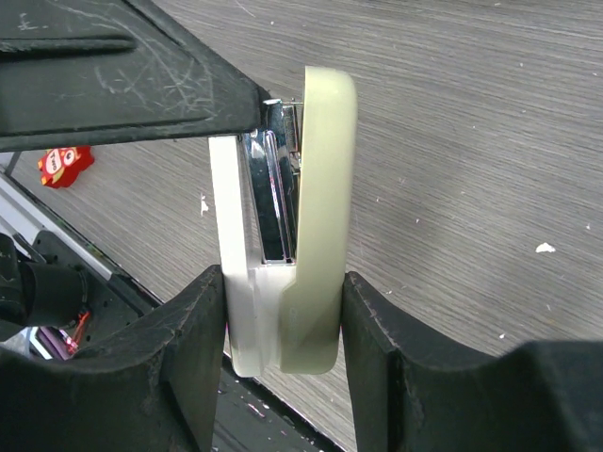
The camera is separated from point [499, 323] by 265 mm.
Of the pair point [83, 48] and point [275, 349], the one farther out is point [275, 349].
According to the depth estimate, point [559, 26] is 283 mm from the camera.
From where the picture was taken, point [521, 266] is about 266 mm away.
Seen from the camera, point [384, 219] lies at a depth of 310 mm.
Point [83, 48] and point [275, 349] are 106 mm apart.
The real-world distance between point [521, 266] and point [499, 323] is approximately 40 mm.
